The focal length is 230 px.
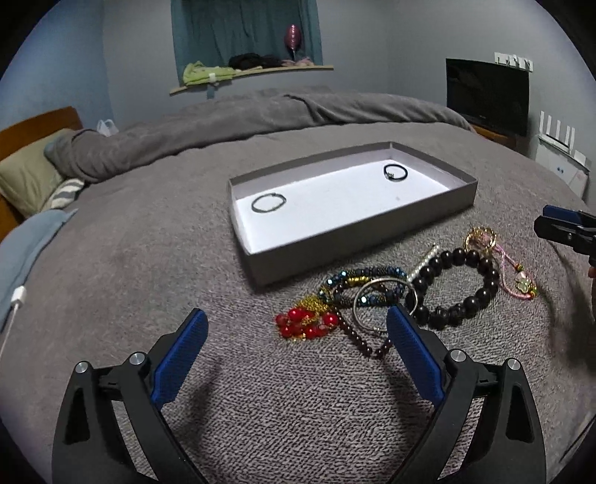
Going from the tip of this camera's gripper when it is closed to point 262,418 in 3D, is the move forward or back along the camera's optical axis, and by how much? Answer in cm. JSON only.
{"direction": "back", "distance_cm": 3.4}

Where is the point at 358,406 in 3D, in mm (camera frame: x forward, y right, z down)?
(96, 31, 83)

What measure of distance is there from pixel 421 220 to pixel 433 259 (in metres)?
0.057

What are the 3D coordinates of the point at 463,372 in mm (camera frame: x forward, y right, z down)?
(53, 56, 42)

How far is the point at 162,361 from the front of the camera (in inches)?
2.58

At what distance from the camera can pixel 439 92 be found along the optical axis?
1.278 m

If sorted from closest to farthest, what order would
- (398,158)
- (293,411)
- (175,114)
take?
(293,411) < (398,158) < (175,114)

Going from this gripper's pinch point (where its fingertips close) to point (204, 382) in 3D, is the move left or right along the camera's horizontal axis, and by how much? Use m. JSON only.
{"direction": "left", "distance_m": 0.058}

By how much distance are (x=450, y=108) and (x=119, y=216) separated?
6.670ft

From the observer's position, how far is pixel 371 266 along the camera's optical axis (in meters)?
0.193

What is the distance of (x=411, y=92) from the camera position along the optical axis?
1.643 metres

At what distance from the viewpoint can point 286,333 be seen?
147 millimetres

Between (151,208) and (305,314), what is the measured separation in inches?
13.66

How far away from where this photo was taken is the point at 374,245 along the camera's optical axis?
0.205 meters

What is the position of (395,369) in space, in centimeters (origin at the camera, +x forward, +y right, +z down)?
(11.1, 5.6, 7.1)

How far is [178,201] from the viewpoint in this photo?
0.347 metres

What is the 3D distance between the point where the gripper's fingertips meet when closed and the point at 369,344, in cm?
5.3

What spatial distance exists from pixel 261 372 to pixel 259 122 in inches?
28.30

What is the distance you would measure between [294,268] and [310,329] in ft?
0.181

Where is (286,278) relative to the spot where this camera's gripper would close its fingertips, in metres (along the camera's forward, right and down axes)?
(0.060, -0.010, -0.008)

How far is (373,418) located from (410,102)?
98.6cm

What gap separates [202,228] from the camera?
0.269 meters

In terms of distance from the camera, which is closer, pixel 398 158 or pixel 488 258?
pixel 488 258

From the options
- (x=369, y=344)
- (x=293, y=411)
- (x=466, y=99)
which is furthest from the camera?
(x=466, y=99)

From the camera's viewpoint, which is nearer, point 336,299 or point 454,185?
point 336,299

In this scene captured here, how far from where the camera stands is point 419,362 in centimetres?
7.1
